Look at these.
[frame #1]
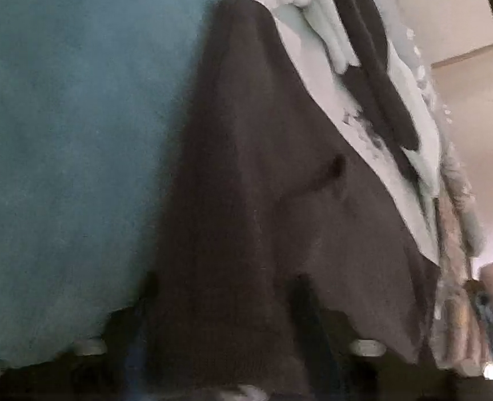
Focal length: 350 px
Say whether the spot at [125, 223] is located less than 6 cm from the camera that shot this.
No
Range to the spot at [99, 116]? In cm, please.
11.5
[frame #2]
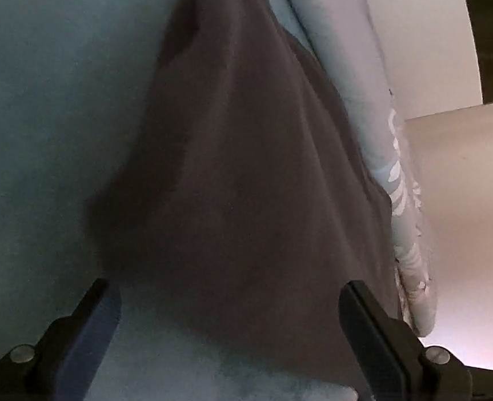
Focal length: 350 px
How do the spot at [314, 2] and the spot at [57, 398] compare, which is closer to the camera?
spot at [57, 398]
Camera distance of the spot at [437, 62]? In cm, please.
159.2
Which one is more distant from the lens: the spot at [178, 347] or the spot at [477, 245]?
spot at [477, 245]
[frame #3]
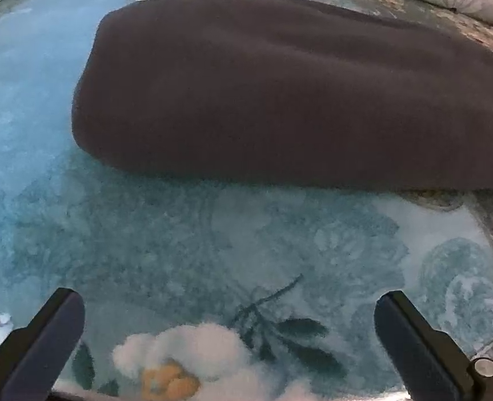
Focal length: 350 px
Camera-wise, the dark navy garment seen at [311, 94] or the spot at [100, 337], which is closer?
spot at [100, 337]
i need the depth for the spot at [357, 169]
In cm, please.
19.8
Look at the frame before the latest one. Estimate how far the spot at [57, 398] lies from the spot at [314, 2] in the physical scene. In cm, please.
45.9
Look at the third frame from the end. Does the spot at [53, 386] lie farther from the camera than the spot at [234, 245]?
No
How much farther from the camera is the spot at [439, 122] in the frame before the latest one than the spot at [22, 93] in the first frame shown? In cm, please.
261.3
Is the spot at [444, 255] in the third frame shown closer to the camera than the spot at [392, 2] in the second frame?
Yes
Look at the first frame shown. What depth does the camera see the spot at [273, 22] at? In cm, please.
19.1
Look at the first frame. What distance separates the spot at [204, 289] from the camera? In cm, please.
11.4
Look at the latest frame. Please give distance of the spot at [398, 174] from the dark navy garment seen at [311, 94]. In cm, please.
7.3
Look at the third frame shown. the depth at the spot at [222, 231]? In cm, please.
18.8
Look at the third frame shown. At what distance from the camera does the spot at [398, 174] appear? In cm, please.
20.1
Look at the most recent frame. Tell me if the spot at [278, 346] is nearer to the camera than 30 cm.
Yes
